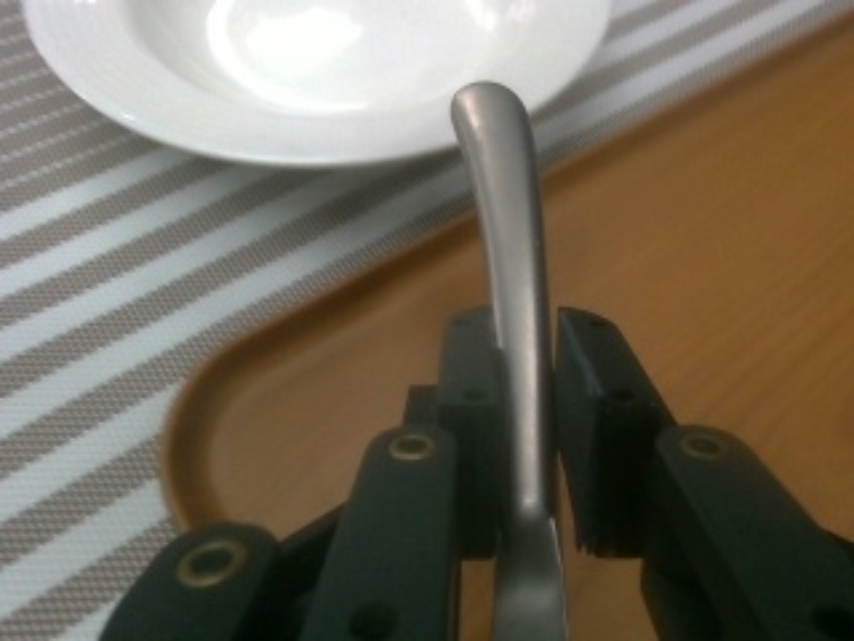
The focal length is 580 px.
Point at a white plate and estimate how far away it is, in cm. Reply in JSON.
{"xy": [254, 81], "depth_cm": 22.2}
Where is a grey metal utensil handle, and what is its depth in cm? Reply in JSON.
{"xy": [487, 113], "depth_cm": 10.3}
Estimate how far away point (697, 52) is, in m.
0.255
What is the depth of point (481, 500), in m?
0.079
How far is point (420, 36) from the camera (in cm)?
23.8
